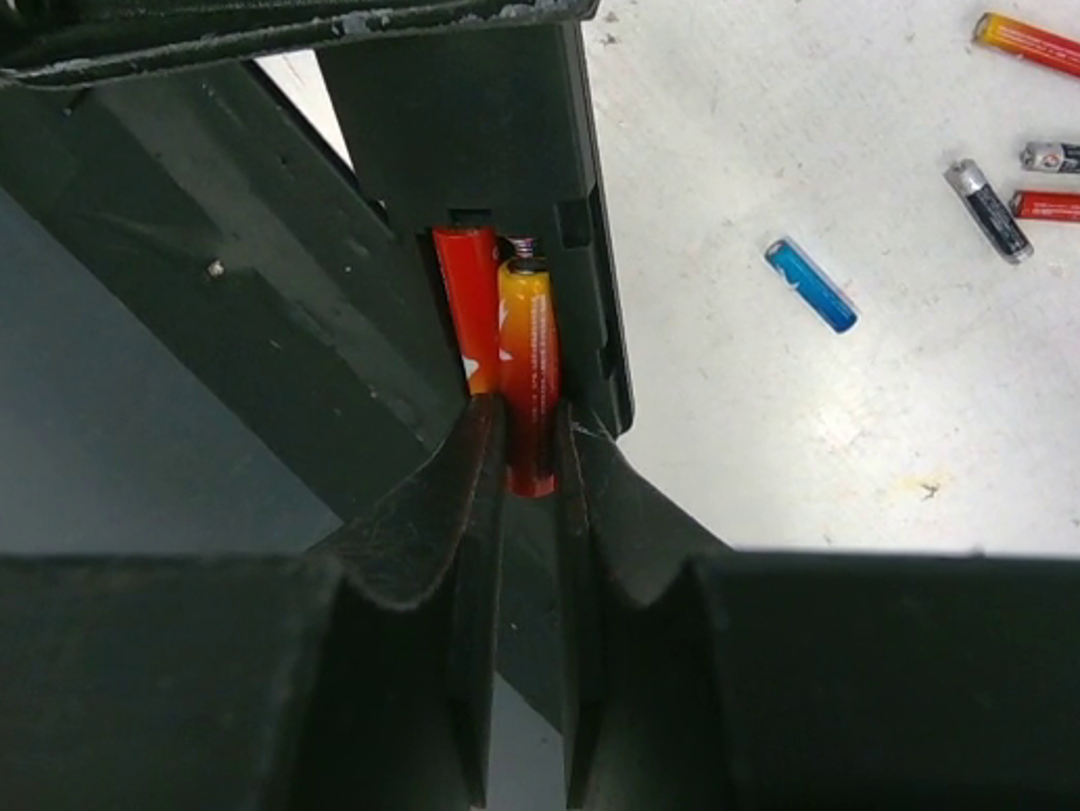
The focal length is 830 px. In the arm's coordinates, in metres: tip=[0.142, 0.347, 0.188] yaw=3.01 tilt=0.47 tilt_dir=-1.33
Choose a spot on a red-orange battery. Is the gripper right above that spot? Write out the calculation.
Red-orange battery: at (529, 354)
Where the gripper would land: (624, 155)
Gap right in the picture: about 0.001 m
Gap up in the picture: about 0.015 m, after correcting for the viewing angle (in raw pixels, the point is below the landing spot)
Picture right, in the arm's axes = (cos(yaw), sin(yaw)) = (cos(3.01), sin(3.01)) = (-0.991, 0.131)
Picture up, in the arm's axes = (-sin(yaw), cos(yaw)) = (-0.131, -0.991)
Move = gap right * picture right + gap up * picture up = 0.001 * (-0.991, 0.131) + 0.015 * (-0.131, -0.991) = (-0.003, -0.015) m
Target = tip + move = (0.142, 0.347) + (-0.003, -0.015) = (0.139, 0.332) m
Distance to move = sqrt((-0.003)^2 + (-0.015)^2) = 0.015 m
Lined up (within 0.02 m)? 0.015 < 0.02, so yes
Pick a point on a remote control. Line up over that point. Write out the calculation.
Remote control: at (489, 122)
Where the gripper would land: (624, 155)
Gap right in the picture: about -0.003 m
Gap up in the picture: about 0.054 m
Picture right, in the arm's axes = (cos(yaw), sin(yaw)) = (cos(3.01), sin(3.01)) = (-0.991, 0.131)
Picture up, in the arm's axes = (-sin(yaw), cos(yaw)) = (-0.131, -0.991)
Move = gap right * picture right + gap up * picture up = -0.003 * (-0.991, 0.131) + 0.054 * (-0.131, -0.991) = (-0.004, -0.054) m
Target = tip + move = (0.142, 0.347) + (-0.004, -0.054) = (0.138, 0.293) m
Distance to move = sqrt((-0.004)^2 + (-0.054)^2) = 0.054 m
Lined up already (within 0.02 m)? 0.054 >= 0.02, so no
